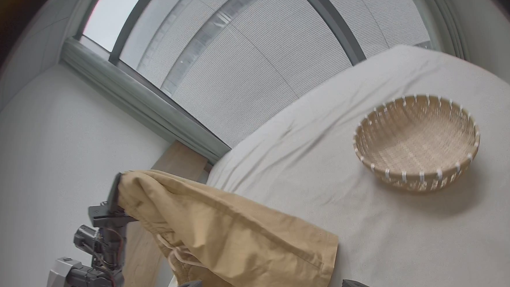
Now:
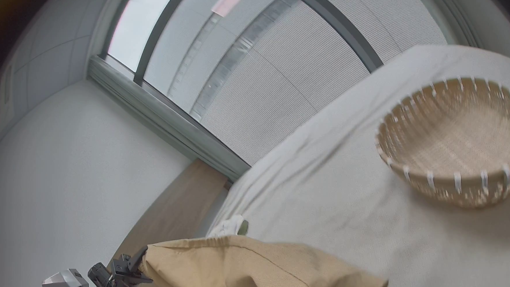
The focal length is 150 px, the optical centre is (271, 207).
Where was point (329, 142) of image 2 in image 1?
[312, 131]
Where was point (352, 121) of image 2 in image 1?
[333, 113]
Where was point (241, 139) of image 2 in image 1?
[222, 120]
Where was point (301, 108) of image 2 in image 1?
[282, 92]
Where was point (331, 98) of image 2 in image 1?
[312, 84]
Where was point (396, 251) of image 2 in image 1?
[365, 218]
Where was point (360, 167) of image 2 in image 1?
[339, 157]
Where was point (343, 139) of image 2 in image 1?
[325, 131]
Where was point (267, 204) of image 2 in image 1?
[256, 185]
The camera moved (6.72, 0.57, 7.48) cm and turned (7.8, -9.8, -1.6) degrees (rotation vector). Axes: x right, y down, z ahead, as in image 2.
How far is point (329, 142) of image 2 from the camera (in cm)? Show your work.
Same point in image 1: (312, 131)
Lens distortion: too large to triangulate
Depth ≈ 50.5 cm
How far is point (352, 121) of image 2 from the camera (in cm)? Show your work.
Same point in image 1: (333, 113)
Lens distortion: too large to triangulate
Depth ≈ 46.6 cm
